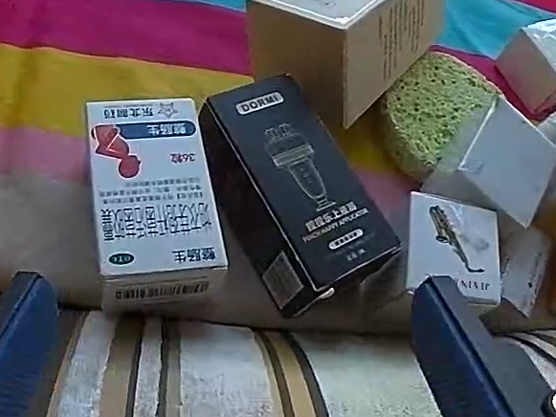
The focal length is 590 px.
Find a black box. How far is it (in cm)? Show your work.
Location: (300, 194)
Edges: (234, 89), (346, 289)
Size in pixels = √((346 - 234)² + (289 - 89)²) = 229 px
Real size ≈ 8.3 cm
Depth = focal length × real size / size in pixels = 590 × 8.3 / 229 = 21.4 cm
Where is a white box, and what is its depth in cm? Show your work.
Location: (154, 200)
Edges: (147, 99), (166, 300)
Size in pixels = √((166 - 147)² + (300 - 99)²) = 202 px
Real size ≈ 7.0 cm
Depth = focal length × real size / size in pixels = 590 × 7.0 / 202 = 20.4 cm
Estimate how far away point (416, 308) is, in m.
0.108
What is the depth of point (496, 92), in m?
0.287
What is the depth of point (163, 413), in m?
0.150
